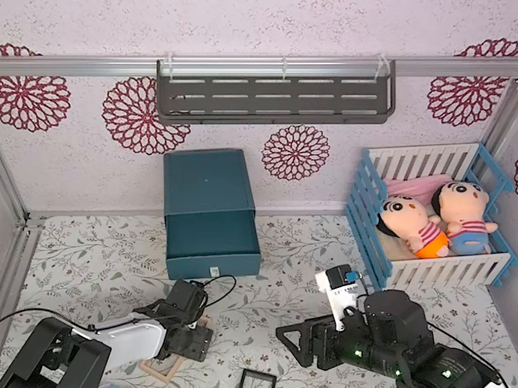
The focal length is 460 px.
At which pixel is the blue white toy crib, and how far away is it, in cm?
(419, 215), 103.8 cm
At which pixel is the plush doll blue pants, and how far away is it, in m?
(462, 204), 1.045 m
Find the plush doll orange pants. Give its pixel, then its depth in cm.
(404, 218), 104.9 cm
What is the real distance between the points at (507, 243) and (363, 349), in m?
0.65
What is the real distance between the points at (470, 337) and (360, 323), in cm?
45.8
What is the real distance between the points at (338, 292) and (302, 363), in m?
0.12
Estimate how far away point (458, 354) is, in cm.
55.4
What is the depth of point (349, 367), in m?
0.96
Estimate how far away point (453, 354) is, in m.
0.56
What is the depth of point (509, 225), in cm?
107.1
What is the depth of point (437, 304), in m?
1.06
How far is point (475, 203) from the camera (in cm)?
104.1
